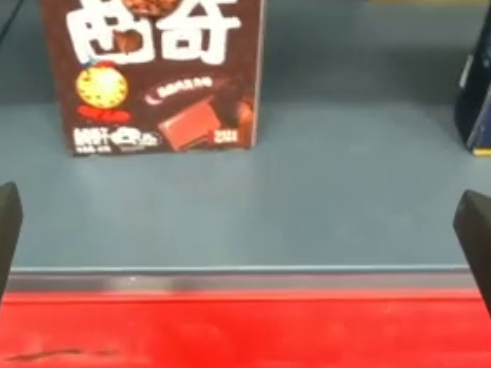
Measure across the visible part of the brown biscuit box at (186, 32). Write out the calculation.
Real span ≈ 9.0 cm
Edge pixels: (45, 32), (262, 32)
Span in the image = 262 - 45 = 217 px
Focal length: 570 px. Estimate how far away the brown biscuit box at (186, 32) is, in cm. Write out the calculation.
Depth = focal length · real span / span in the image = 570 · 9.0 / 217 = 23.6 cm
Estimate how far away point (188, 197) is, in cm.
25.5
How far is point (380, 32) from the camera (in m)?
0.37
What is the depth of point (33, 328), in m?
0.23
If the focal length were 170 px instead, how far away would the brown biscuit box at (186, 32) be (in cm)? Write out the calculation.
Depth = focal length · real span / span in the image = 170 · 9.0 / 217 = 7.1 cm
